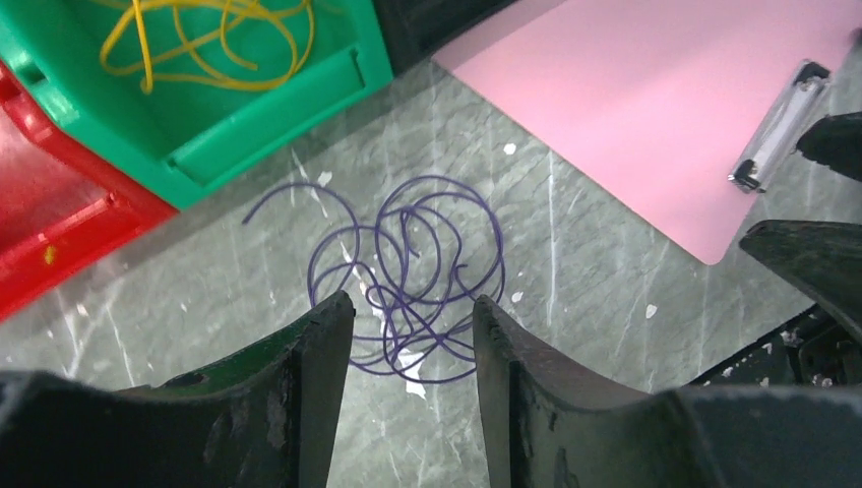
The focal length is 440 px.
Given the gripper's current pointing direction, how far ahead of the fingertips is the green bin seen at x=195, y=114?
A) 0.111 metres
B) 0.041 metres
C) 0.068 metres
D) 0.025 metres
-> A) 0.111 metres
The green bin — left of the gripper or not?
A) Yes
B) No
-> A) Yes
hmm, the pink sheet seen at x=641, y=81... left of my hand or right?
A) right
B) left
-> A) right
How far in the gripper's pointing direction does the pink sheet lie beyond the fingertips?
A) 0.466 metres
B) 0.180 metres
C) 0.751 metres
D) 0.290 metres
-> B) 0.180 metres
